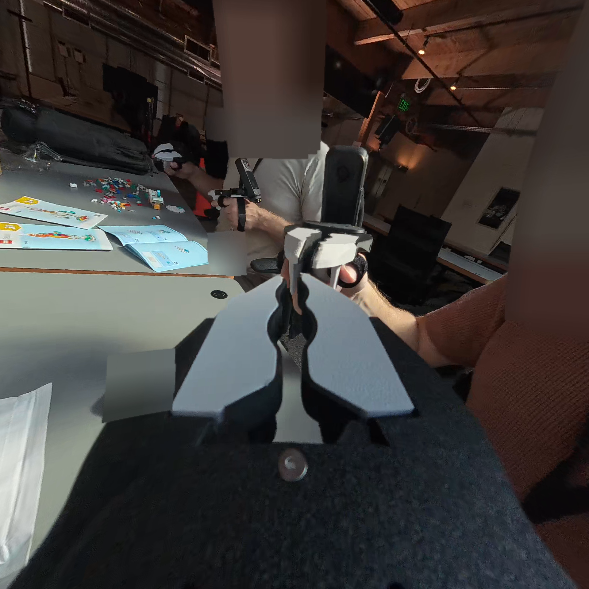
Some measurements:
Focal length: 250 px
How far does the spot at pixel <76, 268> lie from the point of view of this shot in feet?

Looks like 1.5 ft.

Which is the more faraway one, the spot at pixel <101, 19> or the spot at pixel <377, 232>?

The more distant is the spot at pixel <101, 19>.

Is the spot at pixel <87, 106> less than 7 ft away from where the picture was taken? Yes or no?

No.

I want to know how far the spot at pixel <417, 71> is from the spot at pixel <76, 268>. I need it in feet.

The distance is about 21.4 ft.

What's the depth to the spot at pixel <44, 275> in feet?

Roughly 1.3 ft.

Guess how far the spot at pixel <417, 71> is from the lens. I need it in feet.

I'd say 15.3 ft.

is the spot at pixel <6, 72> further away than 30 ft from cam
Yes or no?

No.

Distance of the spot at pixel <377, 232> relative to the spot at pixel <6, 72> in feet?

Somewhere around 21.5 ft.

